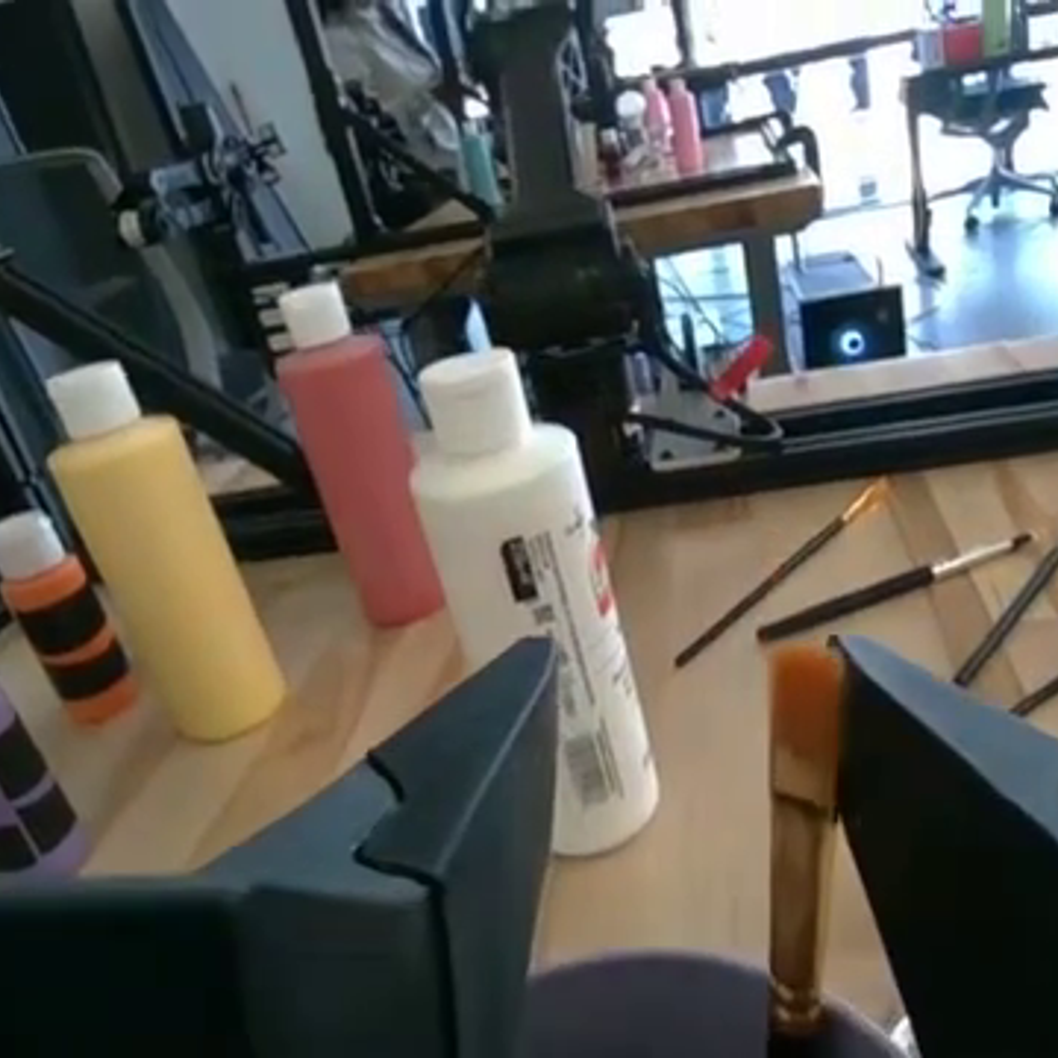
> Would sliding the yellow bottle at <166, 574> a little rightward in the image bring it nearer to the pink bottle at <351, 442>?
yes
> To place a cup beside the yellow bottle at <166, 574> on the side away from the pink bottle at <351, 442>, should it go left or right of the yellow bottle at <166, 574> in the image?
left
